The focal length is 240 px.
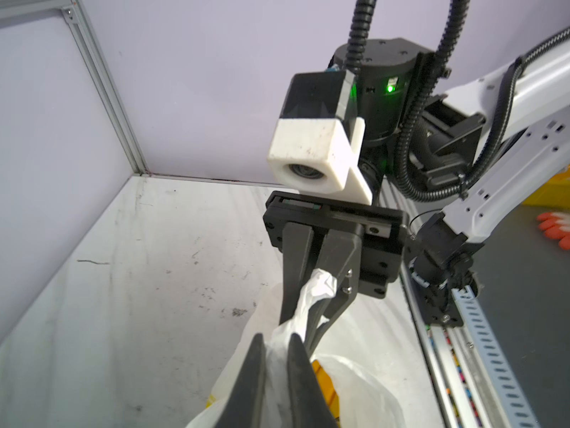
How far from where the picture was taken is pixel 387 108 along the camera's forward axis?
0.17 meters

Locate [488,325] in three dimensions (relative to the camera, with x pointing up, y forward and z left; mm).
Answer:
(-195, 466, -384)

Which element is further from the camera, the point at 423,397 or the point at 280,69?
the point at 280,69

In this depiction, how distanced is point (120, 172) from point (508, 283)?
38.80 inches

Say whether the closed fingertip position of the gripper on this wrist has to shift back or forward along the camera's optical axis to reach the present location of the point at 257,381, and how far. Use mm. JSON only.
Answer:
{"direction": "back", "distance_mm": 25}

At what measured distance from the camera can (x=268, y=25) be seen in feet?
1.62

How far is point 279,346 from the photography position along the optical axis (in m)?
0.09

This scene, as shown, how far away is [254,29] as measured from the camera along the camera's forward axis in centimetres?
49.8

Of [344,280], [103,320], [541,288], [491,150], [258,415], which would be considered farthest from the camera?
[541,288]

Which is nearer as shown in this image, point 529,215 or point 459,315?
point 459,315

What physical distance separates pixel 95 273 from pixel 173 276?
0.16m

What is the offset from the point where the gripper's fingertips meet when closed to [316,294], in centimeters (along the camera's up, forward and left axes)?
(0.8, 3.9, -2.0)

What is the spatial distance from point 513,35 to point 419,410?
68.3cm

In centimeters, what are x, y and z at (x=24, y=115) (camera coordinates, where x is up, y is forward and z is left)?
(16.6, 41.4, 46.7)

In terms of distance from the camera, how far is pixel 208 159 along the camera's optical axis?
0.72 meters

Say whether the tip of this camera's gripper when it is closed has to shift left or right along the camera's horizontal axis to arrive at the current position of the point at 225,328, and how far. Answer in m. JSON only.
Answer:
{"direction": "left", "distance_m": 0.103}

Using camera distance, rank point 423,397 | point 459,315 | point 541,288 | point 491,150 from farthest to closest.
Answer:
point 541,288
point 459,315
point 423,397
point 491,150

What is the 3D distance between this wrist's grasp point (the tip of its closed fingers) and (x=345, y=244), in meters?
0.08

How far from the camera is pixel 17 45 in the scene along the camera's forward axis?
0.39m

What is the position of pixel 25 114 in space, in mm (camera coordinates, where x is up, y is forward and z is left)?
(167, 416, 467)

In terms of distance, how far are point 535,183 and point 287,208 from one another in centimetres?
37.5

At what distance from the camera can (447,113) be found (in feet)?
0.78

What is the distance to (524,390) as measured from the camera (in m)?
0.40

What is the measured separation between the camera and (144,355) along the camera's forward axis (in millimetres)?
391

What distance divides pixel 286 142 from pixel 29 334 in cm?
57.0

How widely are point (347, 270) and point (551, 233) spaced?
773mm

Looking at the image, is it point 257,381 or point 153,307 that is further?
point 153,307
